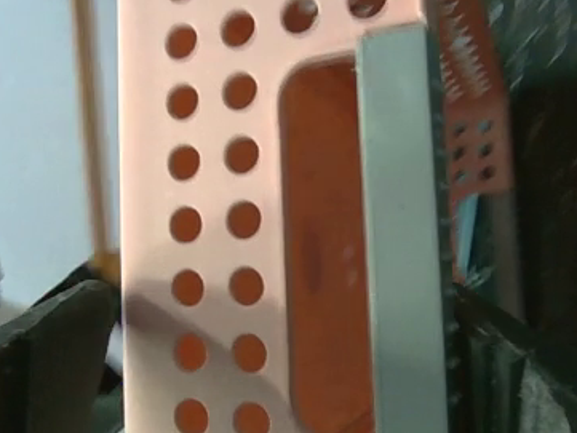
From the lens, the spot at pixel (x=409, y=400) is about 11.4 centimetres away.
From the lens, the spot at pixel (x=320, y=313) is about 13.9 centimetres away.
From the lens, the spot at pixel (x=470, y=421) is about 11.3 centimetres away.
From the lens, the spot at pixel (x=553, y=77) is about 32.9 centimetres away.
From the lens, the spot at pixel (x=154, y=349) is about 14.4 centimetres away.
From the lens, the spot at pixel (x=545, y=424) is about 8.2 centimetres away.
